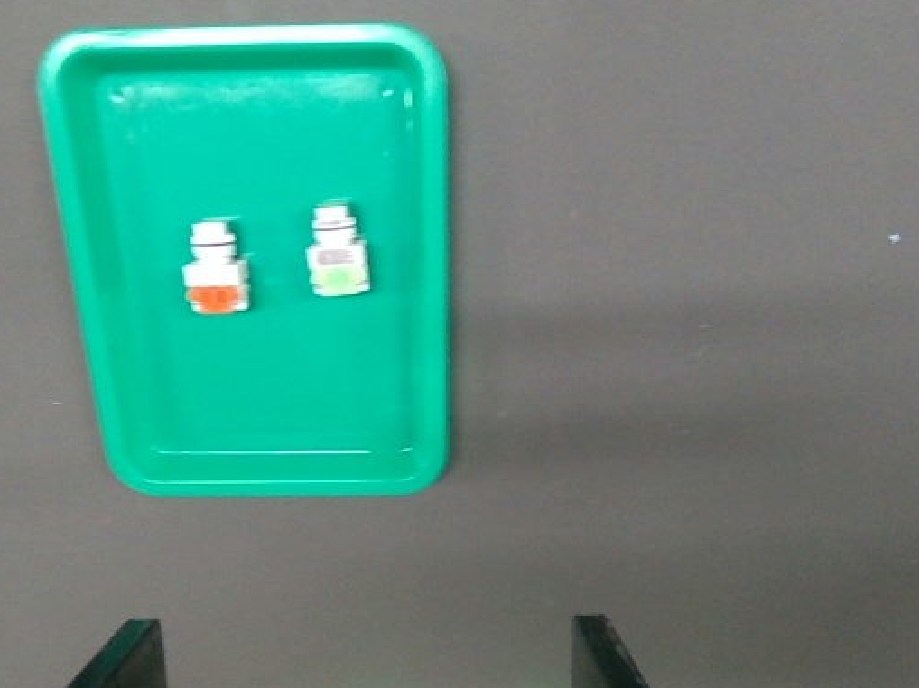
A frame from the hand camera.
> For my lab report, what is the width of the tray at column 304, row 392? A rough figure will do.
10 in
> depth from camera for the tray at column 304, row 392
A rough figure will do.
22 in
